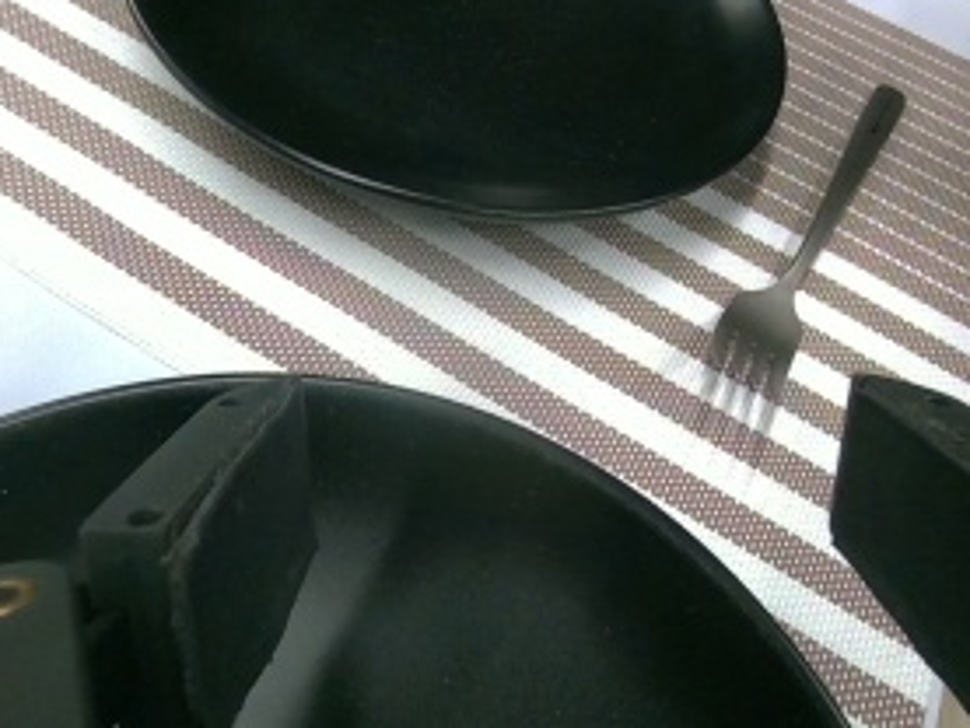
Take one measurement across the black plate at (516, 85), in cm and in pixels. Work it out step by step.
Actual size ≈ 17.9 cm
Edges: (187, 85), (782, 85)
Size in the image = 782 − 187 = 595 px
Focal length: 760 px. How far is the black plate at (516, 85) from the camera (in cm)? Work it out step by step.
Depth = focal length × actual size / size in the image = 760 × 17.9 / 595 = 22.9 cm
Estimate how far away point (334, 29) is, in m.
0.24
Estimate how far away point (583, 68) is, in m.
0.26
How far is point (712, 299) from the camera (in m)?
0.23
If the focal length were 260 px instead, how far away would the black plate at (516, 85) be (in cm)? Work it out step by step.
Depth = focal length × actual size / size in the image = 260 × 17.9 / 595 = 7.8 cm
